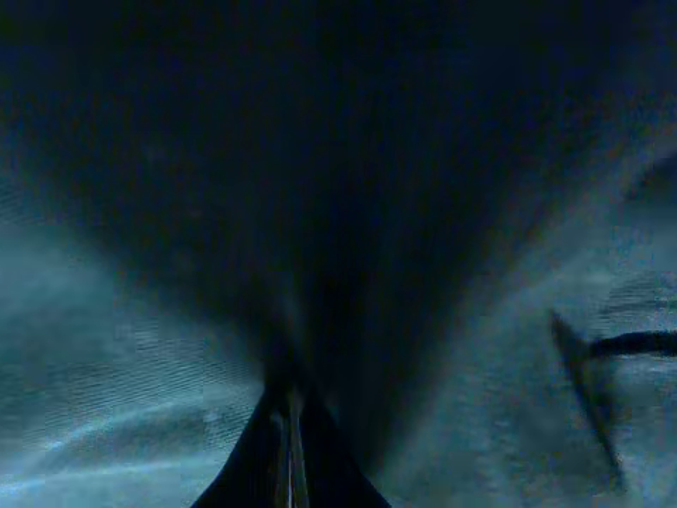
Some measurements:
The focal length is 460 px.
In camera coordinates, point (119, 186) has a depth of 0.064 m.
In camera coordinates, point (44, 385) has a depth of 0.085 m.
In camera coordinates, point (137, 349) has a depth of 0.084 m.
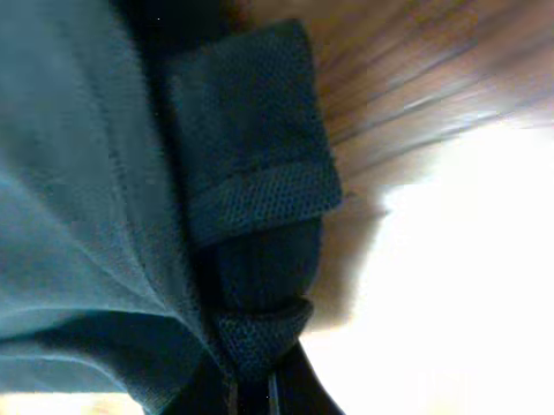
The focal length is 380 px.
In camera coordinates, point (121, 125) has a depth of 0.100 m.
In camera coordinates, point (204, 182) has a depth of 0.089 m.
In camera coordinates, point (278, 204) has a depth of 0.083 m.
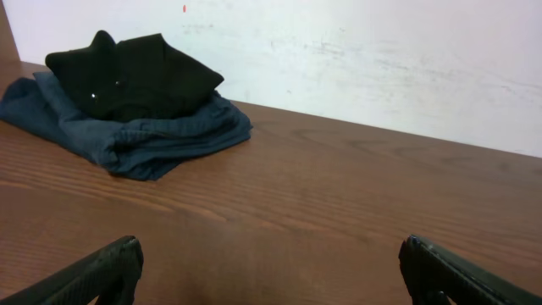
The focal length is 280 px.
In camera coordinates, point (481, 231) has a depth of 0.387 m.
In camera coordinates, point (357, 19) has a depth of 0.520 m.
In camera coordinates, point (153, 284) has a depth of 0.244 m.
